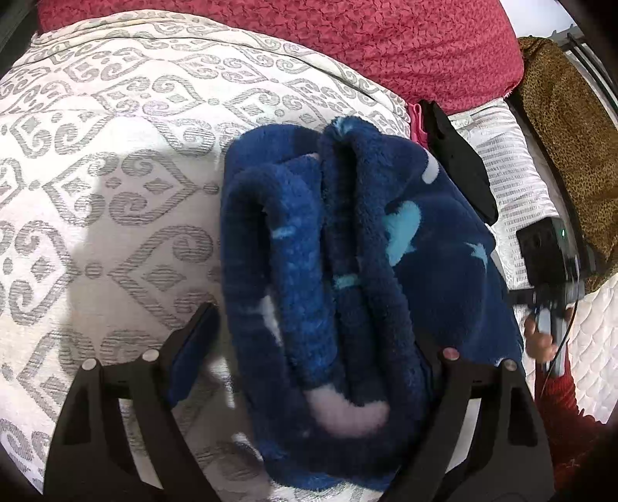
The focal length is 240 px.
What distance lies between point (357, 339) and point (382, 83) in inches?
19.44

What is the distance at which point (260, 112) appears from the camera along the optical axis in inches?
8.44

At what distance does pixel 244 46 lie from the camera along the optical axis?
233 mm

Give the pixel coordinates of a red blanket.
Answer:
(348, 39)

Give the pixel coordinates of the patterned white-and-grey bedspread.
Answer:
(116, 193)

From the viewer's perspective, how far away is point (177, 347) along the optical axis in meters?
0.07

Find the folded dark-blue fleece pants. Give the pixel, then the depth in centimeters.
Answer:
(348, 270), 8.2 centimeters

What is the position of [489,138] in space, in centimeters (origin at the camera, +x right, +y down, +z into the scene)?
(57.8, -33.2, 49.3)

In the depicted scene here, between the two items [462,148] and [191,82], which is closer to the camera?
[191,82]

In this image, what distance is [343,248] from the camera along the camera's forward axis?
0.08 meters

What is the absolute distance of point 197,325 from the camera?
91mm

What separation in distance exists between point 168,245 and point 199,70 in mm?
203

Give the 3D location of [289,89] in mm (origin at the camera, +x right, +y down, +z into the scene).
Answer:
(-13, -199, 252)

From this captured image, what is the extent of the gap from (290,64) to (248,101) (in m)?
0.12

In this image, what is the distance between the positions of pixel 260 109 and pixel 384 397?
0.841ft

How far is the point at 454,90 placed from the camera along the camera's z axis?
15.87 inches

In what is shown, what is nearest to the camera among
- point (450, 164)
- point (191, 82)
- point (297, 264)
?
point (297, 264)

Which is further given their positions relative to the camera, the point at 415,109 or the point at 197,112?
the point at 415,109

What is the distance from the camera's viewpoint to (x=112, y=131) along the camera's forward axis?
0.13m

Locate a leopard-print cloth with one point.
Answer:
(560, 135)

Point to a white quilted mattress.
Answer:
(514,185)

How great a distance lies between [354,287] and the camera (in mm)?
81
